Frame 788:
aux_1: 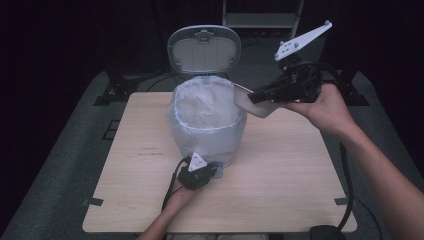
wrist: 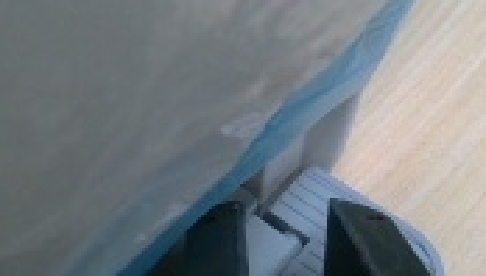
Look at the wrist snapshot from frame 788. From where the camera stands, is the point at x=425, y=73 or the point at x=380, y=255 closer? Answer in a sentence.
The point at x=380, y=255 is closest.

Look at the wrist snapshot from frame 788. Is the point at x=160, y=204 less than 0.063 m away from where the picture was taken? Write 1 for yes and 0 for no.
0

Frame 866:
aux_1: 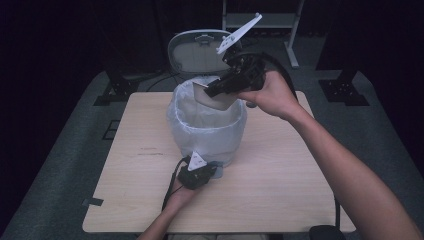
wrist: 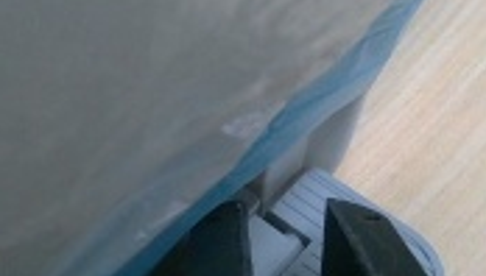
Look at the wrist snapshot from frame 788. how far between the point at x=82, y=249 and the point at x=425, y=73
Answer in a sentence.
I'd say 0.124 m.

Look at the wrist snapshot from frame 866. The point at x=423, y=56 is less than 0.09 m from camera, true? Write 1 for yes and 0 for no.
0

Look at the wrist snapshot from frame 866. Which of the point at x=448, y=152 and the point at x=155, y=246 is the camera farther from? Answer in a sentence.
The point at x=448, y=152, it's more distant.

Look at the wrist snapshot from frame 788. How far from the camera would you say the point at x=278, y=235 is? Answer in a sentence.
It's 0.112 m away.

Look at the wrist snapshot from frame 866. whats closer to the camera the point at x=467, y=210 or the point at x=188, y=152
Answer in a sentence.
The point at x=188, y=152 is in front.

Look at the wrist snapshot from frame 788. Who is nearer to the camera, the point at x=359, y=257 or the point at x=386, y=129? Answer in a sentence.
The point at x=359, y=257 is the nearer one.

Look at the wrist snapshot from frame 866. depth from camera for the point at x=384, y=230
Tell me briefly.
About 0.086 m from the camera.

